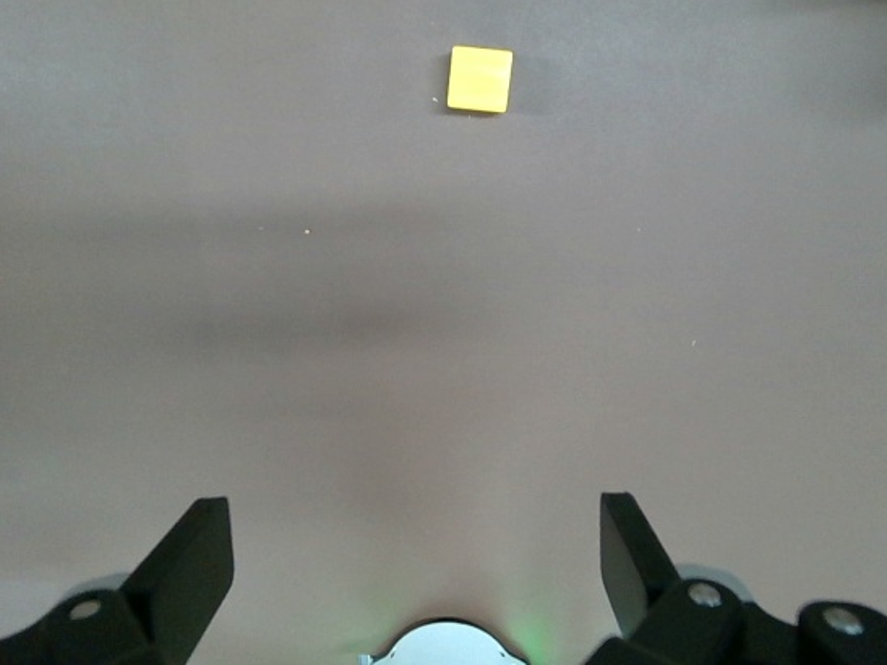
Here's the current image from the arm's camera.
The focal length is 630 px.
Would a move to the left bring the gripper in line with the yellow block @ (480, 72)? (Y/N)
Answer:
N
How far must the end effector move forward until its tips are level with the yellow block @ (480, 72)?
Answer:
approximately 0.373 metres
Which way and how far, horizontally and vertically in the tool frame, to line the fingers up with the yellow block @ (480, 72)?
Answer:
0.033 metres right, then 0.187 metres up
